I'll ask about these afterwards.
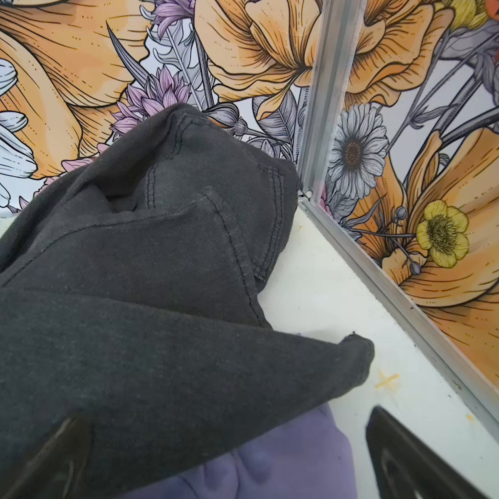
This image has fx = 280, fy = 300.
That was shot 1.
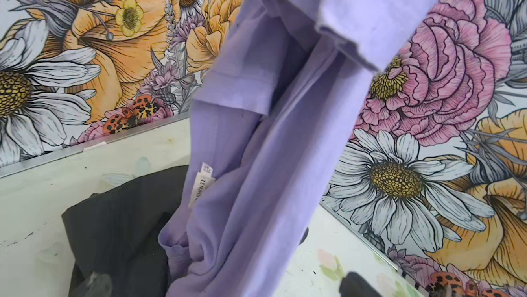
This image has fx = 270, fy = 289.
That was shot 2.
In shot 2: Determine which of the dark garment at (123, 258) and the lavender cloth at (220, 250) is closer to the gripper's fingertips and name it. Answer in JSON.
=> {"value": "lavender cloth"}
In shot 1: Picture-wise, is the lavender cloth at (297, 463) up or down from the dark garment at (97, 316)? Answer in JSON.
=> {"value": "down"}
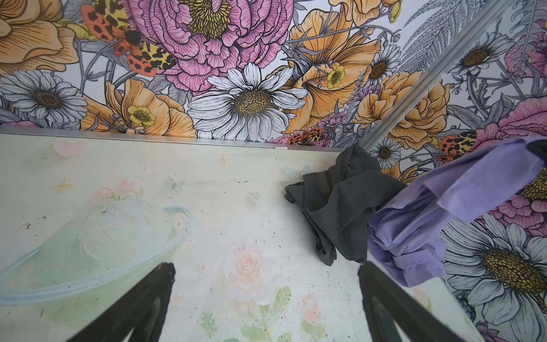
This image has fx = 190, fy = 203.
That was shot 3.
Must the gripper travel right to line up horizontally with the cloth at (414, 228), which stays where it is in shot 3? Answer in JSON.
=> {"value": true}
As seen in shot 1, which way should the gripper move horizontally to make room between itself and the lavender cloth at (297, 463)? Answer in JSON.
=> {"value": "left"}
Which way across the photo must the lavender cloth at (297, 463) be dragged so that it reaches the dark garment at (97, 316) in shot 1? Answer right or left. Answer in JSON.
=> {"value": "left"}
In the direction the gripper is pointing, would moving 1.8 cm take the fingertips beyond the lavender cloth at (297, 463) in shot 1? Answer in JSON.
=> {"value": false}
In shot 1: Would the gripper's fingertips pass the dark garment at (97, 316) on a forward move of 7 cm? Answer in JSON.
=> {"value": true}
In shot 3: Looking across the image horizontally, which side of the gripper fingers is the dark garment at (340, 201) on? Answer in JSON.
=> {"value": "right"}
